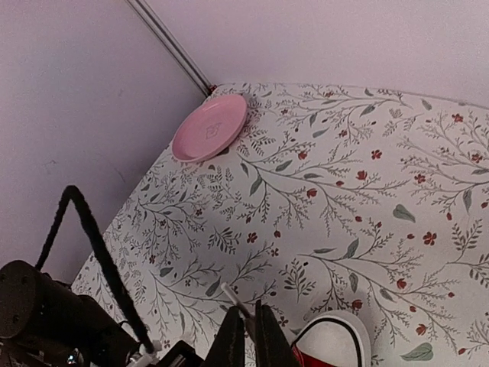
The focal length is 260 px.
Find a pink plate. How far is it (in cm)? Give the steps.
Position in the image: (211, 128)
Edge pixels: (179, 160), (242, 97)
Apparent size = sqrt((242 - 179)^2 + (160 - 97)^2) = 89 px
Actual size: about 19.2 cm
Depth = focal length * actual size / apparent size = 260 * 19.2 / 89 = 56.1 cm
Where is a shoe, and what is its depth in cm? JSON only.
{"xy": [335, 338], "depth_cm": 19.8}
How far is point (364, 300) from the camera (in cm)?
24.0
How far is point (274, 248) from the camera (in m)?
0.336
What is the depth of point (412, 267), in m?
0.230
